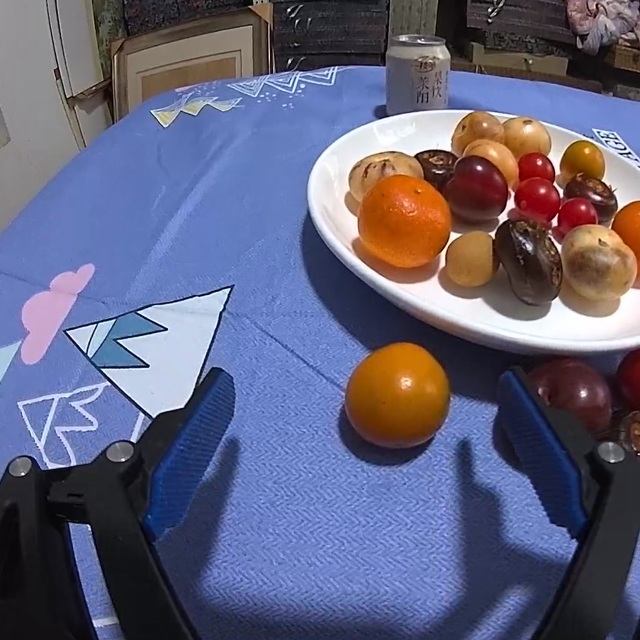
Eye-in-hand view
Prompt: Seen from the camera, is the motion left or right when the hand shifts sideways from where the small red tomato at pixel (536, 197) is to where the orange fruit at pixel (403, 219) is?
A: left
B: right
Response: A

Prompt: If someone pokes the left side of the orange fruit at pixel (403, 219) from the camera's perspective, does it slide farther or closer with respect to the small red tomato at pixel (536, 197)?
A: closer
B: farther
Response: A

